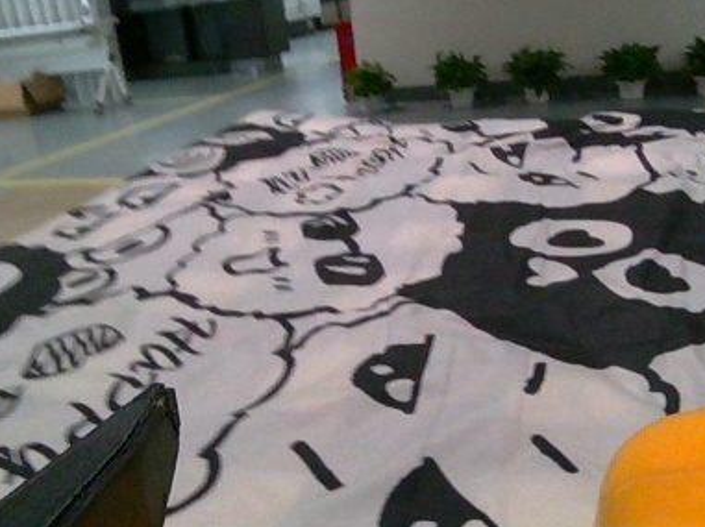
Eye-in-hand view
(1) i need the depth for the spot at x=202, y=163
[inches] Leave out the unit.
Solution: 48.8
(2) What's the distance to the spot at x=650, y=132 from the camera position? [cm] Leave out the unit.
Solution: 107.6
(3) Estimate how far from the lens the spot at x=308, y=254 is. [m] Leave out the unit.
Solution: 0.788
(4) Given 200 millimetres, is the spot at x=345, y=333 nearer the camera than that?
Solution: no
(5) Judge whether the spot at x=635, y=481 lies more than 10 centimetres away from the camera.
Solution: yes
